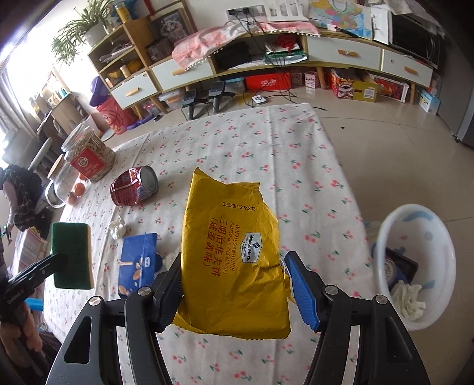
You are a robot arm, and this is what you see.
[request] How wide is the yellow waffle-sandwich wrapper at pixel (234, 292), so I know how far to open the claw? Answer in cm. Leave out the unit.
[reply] 6.0
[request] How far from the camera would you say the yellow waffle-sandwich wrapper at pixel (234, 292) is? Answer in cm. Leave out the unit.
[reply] 9.8
